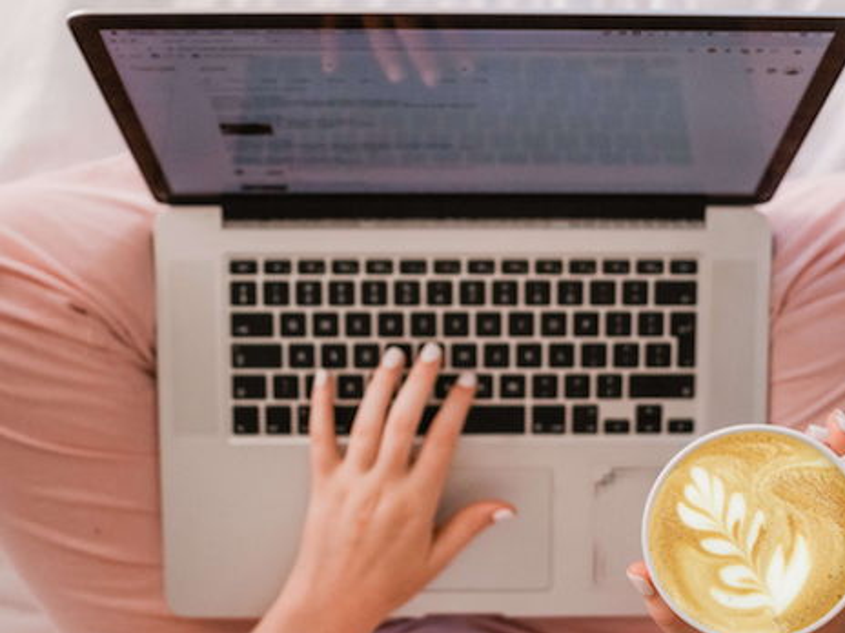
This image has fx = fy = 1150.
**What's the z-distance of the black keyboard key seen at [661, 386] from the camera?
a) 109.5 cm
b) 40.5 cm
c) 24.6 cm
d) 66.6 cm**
d

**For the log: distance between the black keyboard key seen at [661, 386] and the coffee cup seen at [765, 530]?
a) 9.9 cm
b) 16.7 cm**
b

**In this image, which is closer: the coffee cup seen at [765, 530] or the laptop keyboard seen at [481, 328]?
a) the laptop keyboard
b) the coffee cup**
b

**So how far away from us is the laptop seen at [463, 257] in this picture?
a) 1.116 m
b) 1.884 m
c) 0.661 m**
c

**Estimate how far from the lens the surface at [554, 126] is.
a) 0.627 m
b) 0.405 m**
a

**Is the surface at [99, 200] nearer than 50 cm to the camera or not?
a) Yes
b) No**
b

